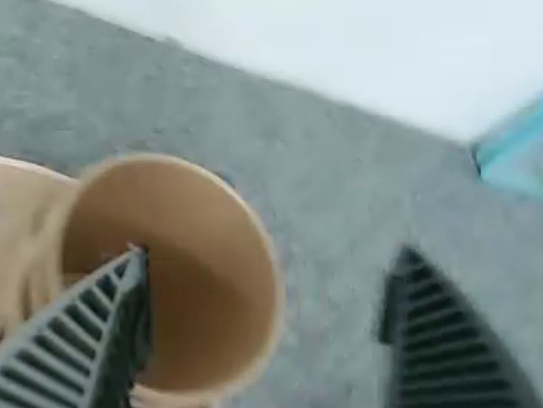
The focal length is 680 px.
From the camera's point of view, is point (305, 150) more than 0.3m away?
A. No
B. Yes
B
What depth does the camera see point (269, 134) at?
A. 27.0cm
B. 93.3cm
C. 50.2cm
C
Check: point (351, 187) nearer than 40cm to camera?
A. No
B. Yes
A
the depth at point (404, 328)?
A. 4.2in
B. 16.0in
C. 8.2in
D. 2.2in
A
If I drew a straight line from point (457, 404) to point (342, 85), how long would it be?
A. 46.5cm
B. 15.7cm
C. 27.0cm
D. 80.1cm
A
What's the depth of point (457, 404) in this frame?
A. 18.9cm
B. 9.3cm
B
